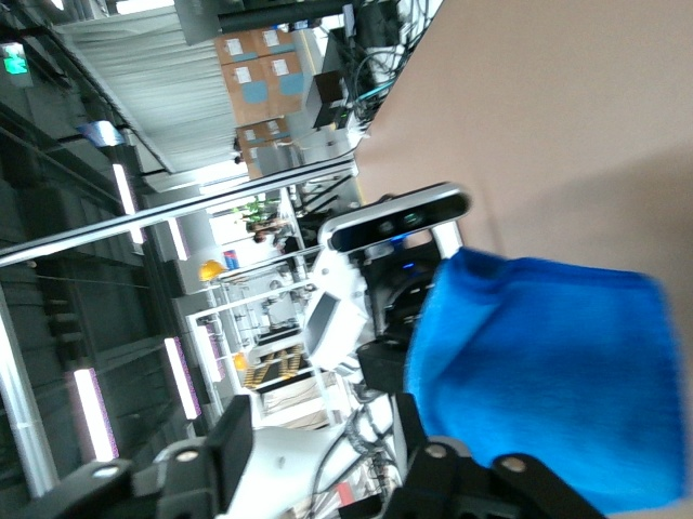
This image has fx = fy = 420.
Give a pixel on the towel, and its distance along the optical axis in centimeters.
(541, 380), 19.0 cm
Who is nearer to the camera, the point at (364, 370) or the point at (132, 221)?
the point at (364, 370)
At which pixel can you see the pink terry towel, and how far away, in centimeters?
I can't see the pink terry towel here.
